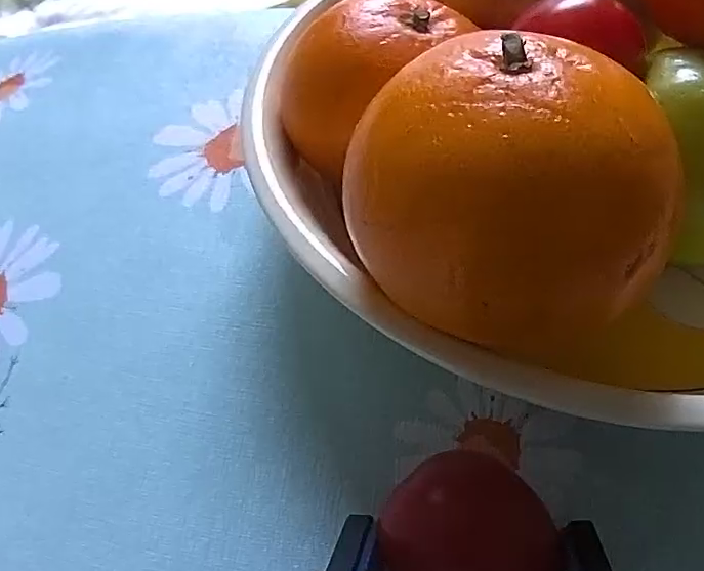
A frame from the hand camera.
Q: Need depth of the surface at (96, 123) from the camera. Roughly is fine.
A: ~9 in
Q: Of the surface at (258, 136) and the small red round fruit at (469, 534), which has the smaller depth?
A: The small red round fruit at (469, 534)
Q: Is the surface at (403, 388) more distant from the camera than 10 in? Yes or no?
A: No
Q: What's the depth of the surface at (328, 34) in this frame? Roughly is fine.
A: ~6 in
Q: Find the depth of the surface at (419, 275). Roughly is fine.
A: ~4 in
Q: Report the point-to-point distance between the small red round fruit at (469, 534) and the surface at (60, 363). Roughly is fine.
A: ~5 in
Q: need distance the surface at (328, 34) to the surface at (403, 388)
Roughly is fine.
A: ~3 in
